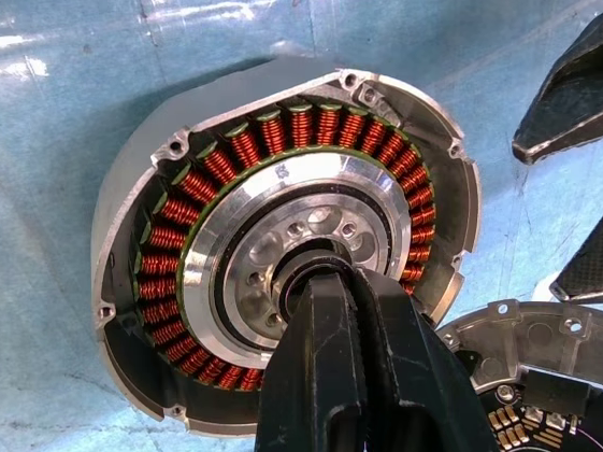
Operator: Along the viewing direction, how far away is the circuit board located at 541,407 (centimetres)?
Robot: About 9.8 cm
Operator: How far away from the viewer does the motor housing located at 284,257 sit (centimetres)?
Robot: About 9.9 cm
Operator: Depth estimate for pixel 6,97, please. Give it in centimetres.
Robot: About 8.1 cm
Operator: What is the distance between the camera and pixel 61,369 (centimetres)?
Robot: About 11.2 cm
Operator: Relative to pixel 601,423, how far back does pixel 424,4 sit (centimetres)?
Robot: About 2.5 cm
